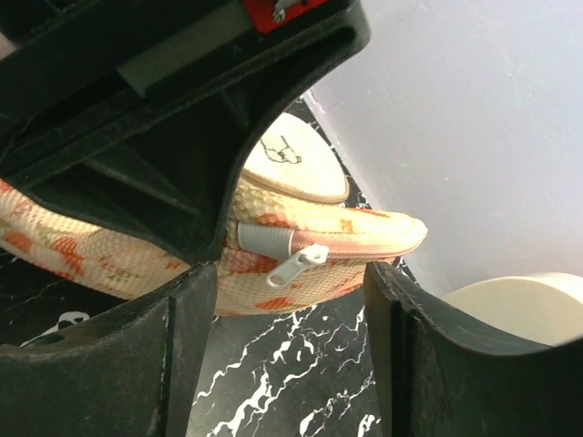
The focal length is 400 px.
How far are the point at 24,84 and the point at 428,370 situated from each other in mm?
94

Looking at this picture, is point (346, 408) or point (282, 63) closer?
point (282, 63)

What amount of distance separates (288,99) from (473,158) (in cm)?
58.1

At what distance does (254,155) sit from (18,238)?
24.5 cm

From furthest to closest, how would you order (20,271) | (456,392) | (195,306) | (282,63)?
1. (20,271)
2. (195,306)
3. (282,63)
4. (456,392)

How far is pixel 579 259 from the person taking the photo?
551 millimetres

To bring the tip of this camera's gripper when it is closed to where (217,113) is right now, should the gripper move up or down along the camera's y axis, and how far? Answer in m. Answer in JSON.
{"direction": "up", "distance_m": 0.047}

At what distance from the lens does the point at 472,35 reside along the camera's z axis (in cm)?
56.1

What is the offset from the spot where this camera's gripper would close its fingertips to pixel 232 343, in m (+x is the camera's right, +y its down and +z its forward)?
(-0.053, 0.096, 0.213)

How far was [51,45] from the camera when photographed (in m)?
0.072

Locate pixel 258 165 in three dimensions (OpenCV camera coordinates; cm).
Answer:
(-3.2, -5.2, 38.9)

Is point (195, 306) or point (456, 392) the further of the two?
point (195, 306)

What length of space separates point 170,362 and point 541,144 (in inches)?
24.02

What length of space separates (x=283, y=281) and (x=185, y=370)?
0.053 metres

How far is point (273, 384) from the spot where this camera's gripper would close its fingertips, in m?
0.262

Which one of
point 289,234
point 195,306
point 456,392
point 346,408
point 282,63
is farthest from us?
point 346,408

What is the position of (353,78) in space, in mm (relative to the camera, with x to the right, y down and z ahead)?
(107, -239, 671)

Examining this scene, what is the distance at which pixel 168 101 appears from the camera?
3.45 inches

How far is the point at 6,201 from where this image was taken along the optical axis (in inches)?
7.56

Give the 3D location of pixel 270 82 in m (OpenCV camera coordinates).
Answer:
(-0.005, -0.033, 0.097)

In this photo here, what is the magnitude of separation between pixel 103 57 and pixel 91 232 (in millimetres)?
121

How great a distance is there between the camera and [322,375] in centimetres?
41.7

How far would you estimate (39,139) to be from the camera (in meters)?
0.094

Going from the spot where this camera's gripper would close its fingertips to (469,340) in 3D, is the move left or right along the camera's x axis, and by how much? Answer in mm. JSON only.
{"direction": "right", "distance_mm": 33}

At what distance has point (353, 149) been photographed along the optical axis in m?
0.698

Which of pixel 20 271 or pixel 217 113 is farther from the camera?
pixel 20 271

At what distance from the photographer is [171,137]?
11.4cm
